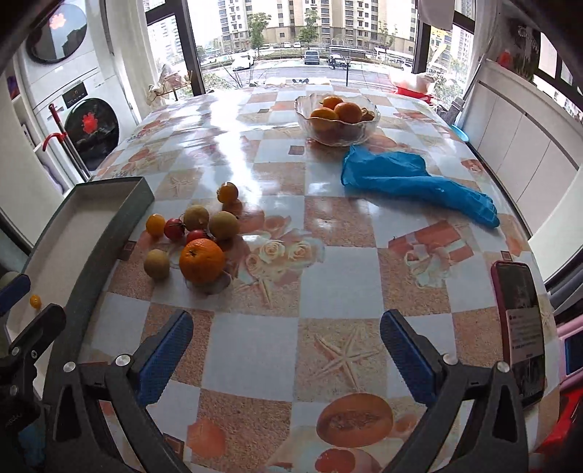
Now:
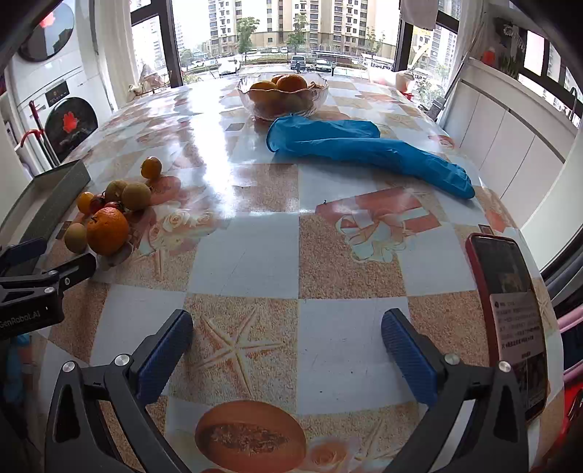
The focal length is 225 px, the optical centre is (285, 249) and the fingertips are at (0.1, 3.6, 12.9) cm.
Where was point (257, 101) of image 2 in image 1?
[318, 128]
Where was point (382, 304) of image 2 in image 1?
[436, 319]
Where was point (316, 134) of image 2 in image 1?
[379, 169]
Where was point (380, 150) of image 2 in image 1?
[432, 189]
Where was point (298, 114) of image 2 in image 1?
[354, 142]
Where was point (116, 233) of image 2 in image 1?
[217, 266]
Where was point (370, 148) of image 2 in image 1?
[424, 187]
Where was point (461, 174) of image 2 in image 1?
[489, 206]
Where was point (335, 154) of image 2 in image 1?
[396, 191]
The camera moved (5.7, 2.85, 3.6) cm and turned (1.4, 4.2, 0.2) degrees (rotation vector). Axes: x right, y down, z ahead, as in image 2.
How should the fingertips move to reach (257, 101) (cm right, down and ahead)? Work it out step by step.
Match in image 1: (318, 128)
Lens distortion: too large to triangulate
Depth ~ 22.5 cm
Right of the camera ~ -3.3 cm
Down from the camera ~ -17.7 cm
Offset = (right, down, depth) - fingertips = (-3.3, -17.7, 22.5) - (0.1, 3.6, 12.9) = (-3.4, -21.3, 9.6) cm
Between the fingers? no
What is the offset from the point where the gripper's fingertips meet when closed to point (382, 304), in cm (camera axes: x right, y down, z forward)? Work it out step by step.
Match in image 1: (436, 319)
Lens distortion: too large to triangulate
Depth ~ 11.7 cm
Right of the camera ~ 5.5 cm
Down from the camera ~ 3.1 cm
Offset = (right, down, depth) - fingertips = (5.5, 3.1, 11.7) - (0.1, 3.6, 12.9) = (5.4, -0.5, -1.2) cm
Between the fingers? no
